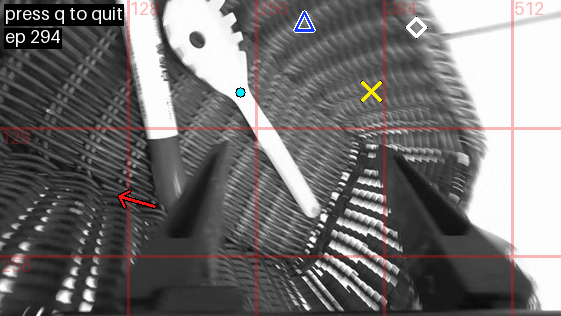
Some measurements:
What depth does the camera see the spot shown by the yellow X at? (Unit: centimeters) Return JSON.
{"estimate_cm": 19.8}
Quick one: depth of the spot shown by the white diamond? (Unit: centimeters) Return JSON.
{"estimate_cm": 14.1}
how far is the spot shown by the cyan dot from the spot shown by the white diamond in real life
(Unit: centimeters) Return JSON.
{"estimate_cm": 10.7}
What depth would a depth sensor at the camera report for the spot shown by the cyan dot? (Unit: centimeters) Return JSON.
{"estimate_cm": 18.6}
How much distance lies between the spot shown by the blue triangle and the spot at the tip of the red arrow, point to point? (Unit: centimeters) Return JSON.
{"estimate_cm": 14.8}
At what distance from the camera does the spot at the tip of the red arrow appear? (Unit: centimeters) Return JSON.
{"estimate_cm": 15.8}
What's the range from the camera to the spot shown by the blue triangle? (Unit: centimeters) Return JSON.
{"estimate_cm": 16.9}
